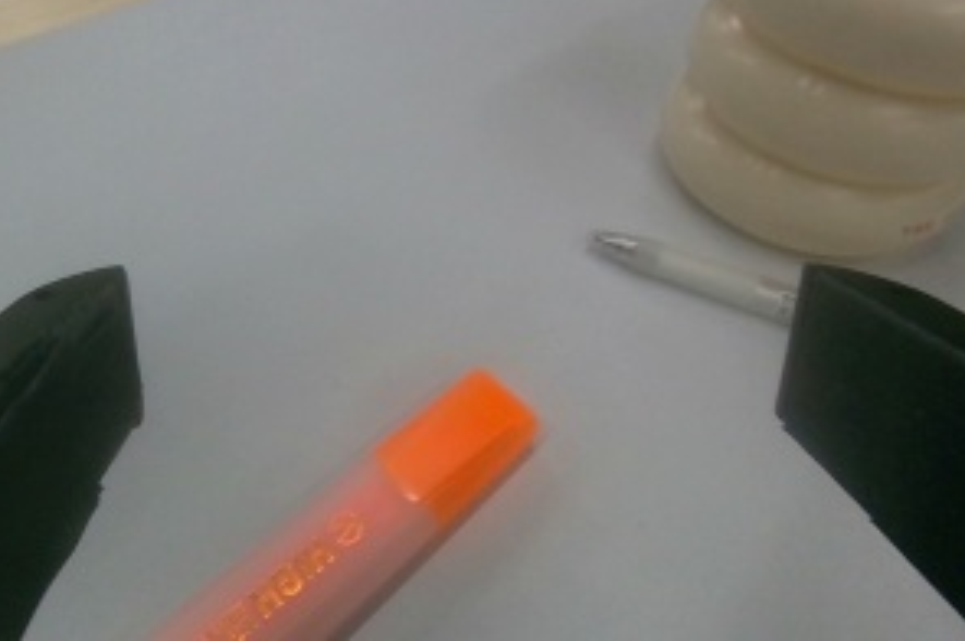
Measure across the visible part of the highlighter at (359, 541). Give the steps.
Actual size ~ 2.8 cm
Endpoints: (323, 500), (398, 587)
Size in the image = sqrt((398 - 323)**2 + (587 - 500)**2) = 115 px
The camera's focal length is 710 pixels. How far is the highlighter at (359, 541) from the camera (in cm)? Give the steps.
Depth = focal length * actual size / size in the image = 710 * 2.8 / 115 = 17.3 cm
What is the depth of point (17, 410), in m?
0.067
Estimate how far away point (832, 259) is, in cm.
23.9
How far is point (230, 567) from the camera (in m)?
0.167
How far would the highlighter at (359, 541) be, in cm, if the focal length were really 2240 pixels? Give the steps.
Depth = focal length * actual size / size in the image = 2240 * 2.8 / 115 = 54.5 cm
